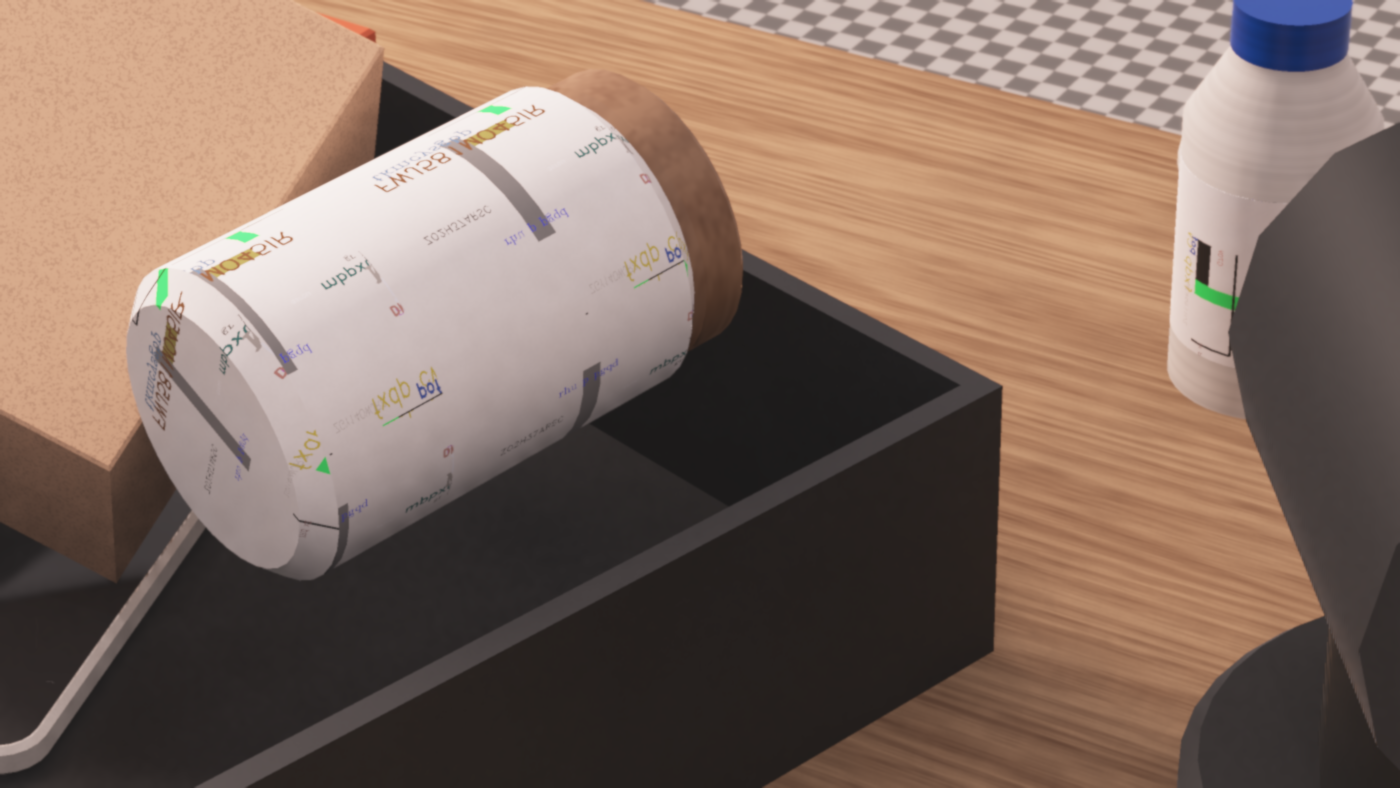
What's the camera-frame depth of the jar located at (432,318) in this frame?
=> Approximately 30.0 inches.
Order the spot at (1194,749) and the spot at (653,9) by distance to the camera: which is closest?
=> The spot at (1194,749) is in front.
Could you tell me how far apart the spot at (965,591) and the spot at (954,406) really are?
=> ~2.1 inches
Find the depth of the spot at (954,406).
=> Roughly 31.7 inches from the viewpoint.
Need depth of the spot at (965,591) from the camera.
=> About 32.8 inches from the camera.
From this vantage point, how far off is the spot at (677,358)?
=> Looks like 32.1 inches.
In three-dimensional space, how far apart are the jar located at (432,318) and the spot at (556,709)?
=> The distance is about 3.5 inches.
